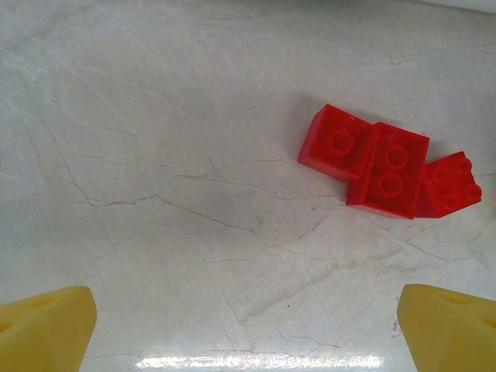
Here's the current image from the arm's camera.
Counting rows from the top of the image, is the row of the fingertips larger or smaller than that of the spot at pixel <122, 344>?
smaller
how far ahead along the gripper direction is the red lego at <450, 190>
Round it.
0.09 metres
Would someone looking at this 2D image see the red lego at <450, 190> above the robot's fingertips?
yep
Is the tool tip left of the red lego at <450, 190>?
yep
